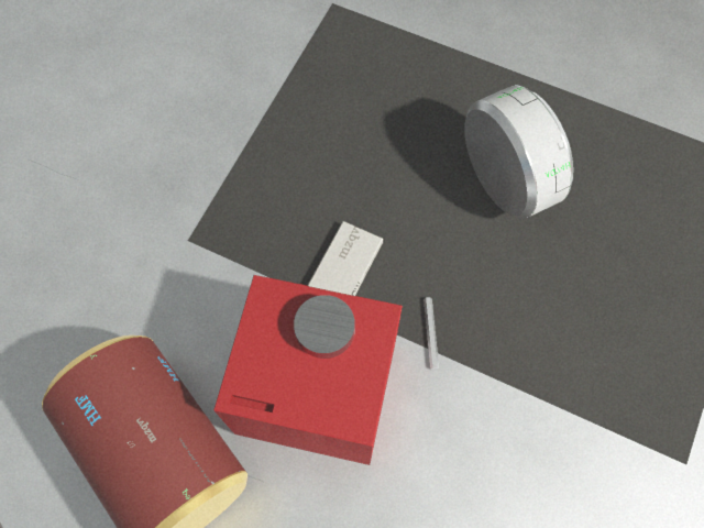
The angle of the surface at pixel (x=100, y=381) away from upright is 85 deg.
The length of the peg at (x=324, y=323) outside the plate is 1 cm.
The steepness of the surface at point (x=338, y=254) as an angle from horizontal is 0 deg.
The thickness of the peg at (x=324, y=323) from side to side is 3 cm.
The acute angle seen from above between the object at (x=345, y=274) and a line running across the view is 64 deg.
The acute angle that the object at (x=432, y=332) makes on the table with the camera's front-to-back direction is 3 deg.
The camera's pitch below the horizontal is 68 deg.
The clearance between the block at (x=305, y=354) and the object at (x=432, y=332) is 2 cm.
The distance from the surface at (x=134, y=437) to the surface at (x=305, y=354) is 10 cm.
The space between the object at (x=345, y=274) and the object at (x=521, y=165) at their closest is 8 cm.
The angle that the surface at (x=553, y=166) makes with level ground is 47 deg.
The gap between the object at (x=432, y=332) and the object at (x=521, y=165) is 8 cm.
